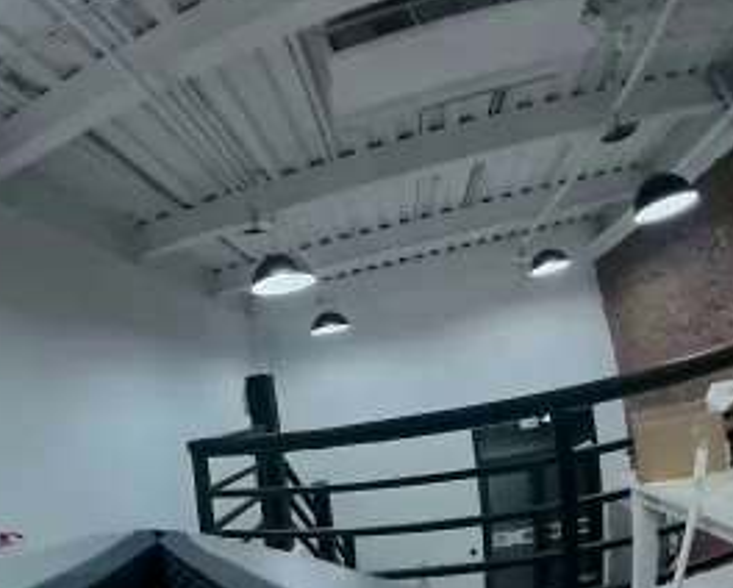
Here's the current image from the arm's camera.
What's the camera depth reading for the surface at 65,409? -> 230 cm
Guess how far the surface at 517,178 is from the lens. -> 510 cm
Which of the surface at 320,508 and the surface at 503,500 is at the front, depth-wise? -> the surface at 320,508
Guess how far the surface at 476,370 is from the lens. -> 665 cm
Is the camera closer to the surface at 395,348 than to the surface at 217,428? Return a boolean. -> false
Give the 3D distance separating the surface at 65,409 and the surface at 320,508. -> 280 cm
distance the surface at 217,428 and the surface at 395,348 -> 303 cm
